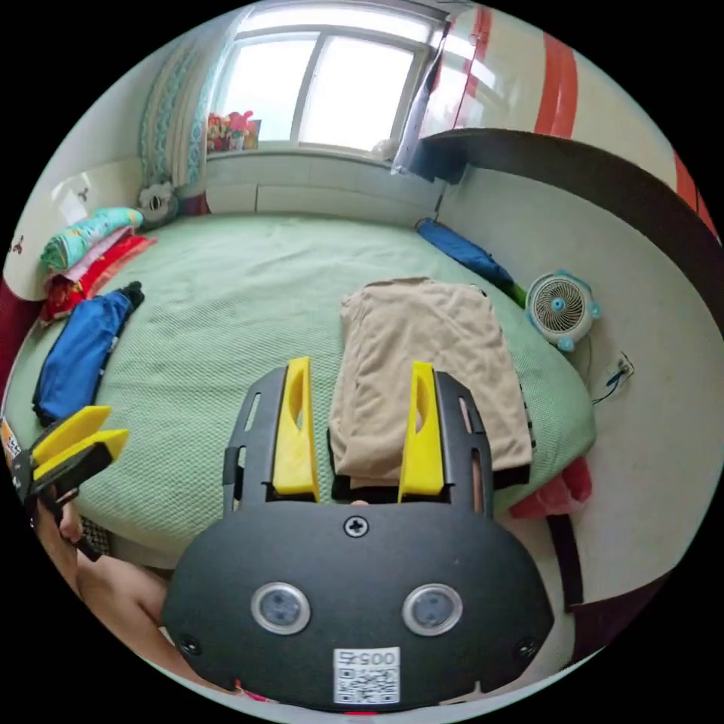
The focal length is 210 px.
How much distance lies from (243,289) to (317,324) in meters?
0.254

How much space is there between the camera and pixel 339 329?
44.9 cm

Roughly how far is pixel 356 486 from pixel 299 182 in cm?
183.2

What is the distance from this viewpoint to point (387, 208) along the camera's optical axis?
143.4 centimetres

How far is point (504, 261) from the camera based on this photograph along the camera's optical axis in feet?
3.417

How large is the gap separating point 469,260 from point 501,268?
0.205 metres

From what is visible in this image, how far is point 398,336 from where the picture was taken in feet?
1.071

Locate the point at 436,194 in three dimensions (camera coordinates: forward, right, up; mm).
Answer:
(1402, 606, 1460)

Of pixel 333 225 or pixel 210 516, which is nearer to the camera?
pixel 210 516

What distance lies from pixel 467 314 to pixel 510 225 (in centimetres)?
115.8

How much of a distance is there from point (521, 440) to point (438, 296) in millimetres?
297

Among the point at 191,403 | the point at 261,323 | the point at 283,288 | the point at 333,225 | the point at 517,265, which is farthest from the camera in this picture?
the point at 333,225

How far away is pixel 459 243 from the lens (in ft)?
3.685

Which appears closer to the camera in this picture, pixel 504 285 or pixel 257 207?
pixel 504 285

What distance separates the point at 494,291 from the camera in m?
0.885

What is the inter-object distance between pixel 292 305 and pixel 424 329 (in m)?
0.324

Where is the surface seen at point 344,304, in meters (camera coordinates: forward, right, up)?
(0.449, -0.046, 0.135)

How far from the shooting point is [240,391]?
1.051 ft

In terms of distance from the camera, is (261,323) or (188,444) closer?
(188,444)

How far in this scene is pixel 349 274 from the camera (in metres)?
0.650

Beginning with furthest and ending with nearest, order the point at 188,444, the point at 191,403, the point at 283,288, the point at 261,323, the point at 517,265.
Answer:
the point at 517,265, the point at 283,288, the point at 261,323, the point at 191,403, the point at 188,444

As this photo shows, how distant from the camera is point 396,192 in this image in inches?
53.30

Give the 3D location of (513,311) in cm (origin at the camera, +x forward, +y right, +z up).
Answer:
(76.5, 63.7, 23.4)
